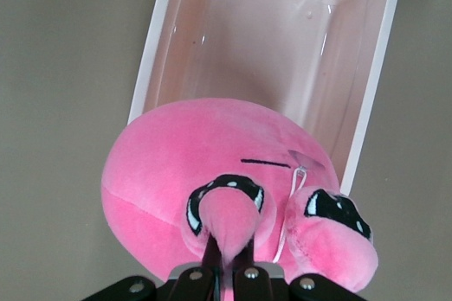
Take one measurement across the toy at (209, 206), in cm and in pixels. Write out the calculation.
True span ≈ 14.5 cm
Edges: (108, 223), (338, 185)
Apparent span = √((338 - 108)² + (223 - 185)²) = 233 px
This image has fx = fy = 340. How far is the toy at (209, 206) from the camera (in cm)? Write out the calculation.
Distance from the camera = focal length × true span / apparent span = 340 × 14.5 / 233 = 21.2 cm
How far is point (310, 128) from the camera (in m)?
0.48
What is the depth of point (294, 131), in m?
0.22
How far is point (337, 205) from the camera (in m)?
0.17
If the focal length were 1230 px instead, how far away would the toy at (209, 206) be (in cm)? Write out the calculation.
Distance from the camera = focal length × true span / apparent span = 1230 × 14.5 / 233 = 76.5 cm
